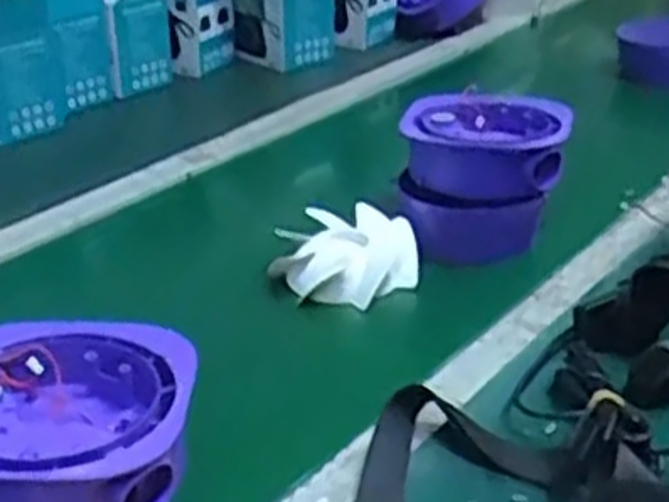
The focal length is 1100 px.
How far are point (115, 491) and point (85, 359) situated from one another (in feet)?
0.34

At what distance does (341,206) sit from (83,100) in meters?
0.35

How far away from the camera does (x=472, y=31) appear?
5.267 ft

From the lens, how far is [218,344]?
4.241 feet

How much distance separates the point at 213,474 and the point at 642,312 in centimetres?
68.7

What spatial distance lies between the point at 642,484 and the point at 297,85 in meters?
0.94

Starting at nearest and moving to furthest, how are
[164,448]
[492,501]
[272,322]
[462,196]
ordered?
[164,448] < [492,501] < [462,196] < [272,322]

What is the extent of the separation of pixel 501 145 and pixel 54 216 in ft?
1.35

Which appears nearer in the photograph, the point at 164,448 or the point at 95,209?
the point at 164,448

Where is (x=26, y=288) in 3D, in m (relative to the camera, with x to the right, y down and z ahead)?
(-0.339, 0.042, 1.213)

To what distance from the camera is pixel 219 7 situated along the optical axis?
1.31 meters

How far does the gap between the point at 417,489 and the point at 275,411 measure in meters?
0.69

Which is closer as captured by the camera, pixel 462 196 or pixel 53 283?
pixel 462 196

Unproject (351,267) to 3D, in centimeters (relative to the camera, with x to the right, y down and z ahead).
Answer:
(1.3, 1.2, 85.6)

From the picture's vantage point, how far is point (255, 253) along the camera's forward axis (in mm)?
1297

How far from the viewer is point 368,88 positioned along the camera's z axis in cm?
149.4

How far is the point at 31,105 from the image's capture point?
119.2cm

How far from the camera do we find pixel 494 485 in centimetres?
63.1

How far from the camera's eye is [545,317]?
0.81m

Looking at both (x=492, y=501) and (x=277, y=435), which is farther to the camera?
(x=277, y=435)

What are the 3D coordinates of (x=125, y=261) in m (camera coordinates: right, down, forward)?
(-0.236, 0.012, 1.250)

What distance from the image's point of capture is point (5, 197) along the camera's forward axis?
3.918 ft

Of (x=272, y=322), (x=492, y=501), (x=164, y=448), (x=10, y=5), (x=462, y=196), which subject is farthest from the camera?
(x=272, y=322)
